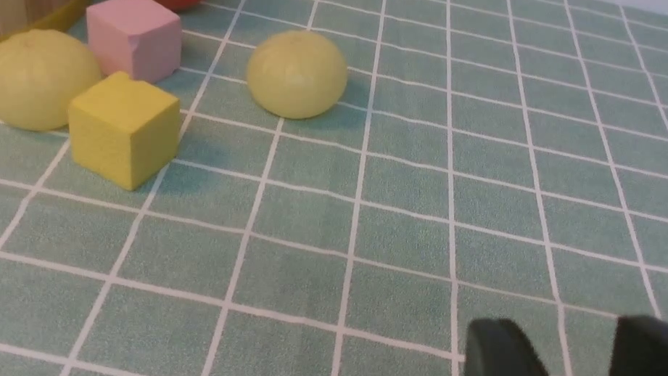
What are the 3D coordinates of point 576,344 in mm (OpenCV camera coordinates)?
(103, 67, 285)

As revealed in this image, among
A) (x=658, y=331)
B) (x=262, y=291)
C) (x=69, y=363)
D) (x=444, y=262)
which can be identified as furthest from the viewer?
(x=444, y=262)

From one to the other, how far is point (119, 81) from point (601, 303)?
244 millimetres

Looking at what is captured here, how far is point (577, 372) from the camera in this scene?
274 mm

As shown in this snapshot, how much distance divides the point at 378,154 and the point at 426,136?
0.036 meters

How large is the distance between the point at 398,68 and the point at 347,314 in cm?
20.4

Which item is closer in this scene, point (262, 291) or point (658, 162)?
point (262, 291)

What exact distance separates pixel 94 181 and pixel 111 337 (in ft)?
0.293

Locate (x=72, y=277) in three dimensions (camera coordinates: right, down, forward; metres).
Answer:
(-0.107, 0.037, 0.264)

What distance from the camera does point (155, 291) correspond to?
0.874 feet

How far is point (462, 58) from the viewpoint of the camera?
45.2cm

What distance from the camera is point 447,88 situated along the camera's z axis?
42.0 centimetres

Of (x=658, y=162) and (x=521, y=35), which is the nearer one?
(x=658, y=162)

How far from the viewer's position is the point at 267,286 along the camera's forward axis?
278 millimetres

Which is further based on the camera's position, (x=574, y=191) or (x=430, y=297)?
(x=574, y=191)

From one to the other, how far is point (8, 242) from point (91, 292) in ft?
0.149

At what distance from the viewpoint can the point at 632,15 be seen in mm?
545

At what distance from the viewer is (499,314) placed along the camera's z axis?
290 millimetres

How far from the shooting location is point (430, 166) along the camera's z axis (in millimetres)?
358

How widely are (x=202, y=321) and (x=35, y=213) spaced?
0.307ft

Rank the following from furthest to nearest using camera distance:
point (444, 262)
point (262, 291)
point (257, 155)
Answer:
point (257, 155), point (444, 262), point (262, 291)

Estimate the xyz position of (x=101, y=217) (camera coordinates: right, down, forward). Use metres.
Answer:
(-0.104, 0.013, 0.290)

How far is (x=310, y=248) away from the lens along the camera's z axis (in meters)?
0.299
